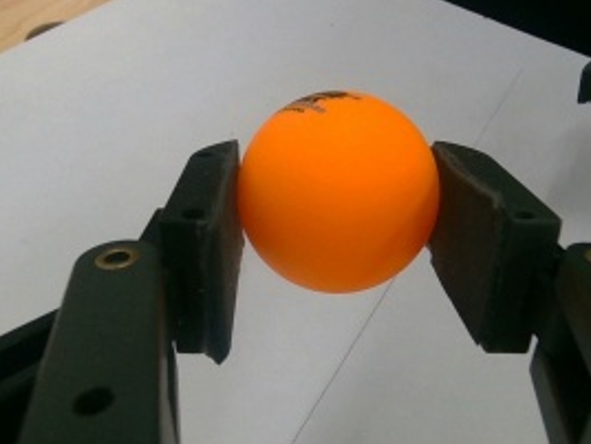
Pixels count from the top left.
Determine whether the point at (x=40, y=49) is positioned farther from the camera than the orange ball at (x=338, y=191).
yep
What's the spatial distance between the point at (x=40, y=49) and the orange ball at (x=338, y=191) in meters?
0.339m
Range to the point at (x=78, y=149) in meters?
0.280m
